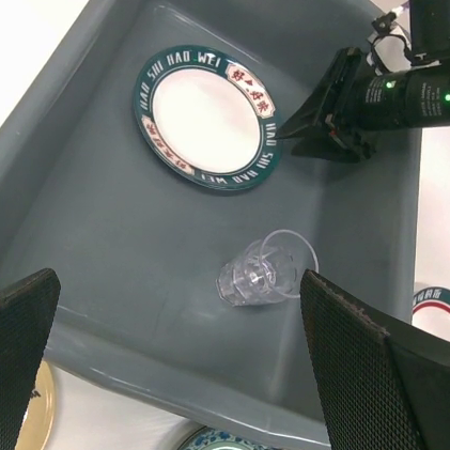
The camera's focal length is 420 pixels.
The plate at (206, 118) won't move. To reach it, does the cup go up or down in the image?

up

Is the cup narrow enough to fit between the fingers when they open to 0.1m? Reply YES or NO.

YES

